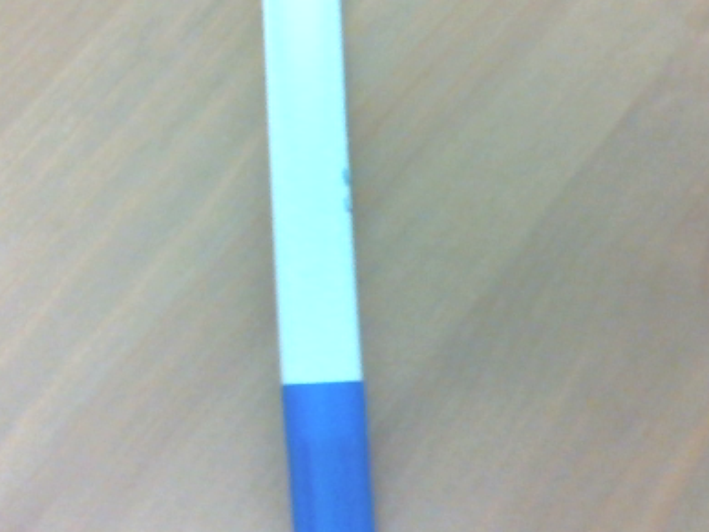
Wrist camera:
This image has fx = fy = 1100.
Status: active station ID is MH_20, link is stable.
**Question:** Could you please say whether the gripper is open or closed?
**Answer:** I'm sorry, the gripper isn't visible in this photo, so I can't tell whether it is open or closed.

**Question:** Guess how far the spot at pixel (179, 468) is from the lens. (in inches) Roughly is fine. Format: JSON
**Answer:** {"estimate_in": 8}

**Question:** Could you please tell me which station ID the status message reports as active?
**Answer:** MH_20

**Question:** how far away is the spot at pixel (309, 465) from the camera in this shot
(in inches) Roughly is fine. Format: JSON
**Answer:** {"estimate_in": 8}

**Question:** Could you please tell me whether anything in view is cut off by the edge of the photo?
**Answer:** Yes, it is.

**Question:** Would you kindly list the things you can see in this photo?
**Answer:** I can see a long, slim, pen-like object with a pale blue-white part and a darker blue part, lying on a wood-grain surface.

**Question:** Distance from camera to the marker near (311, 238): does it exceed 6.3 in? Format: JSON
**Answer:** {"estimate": true}

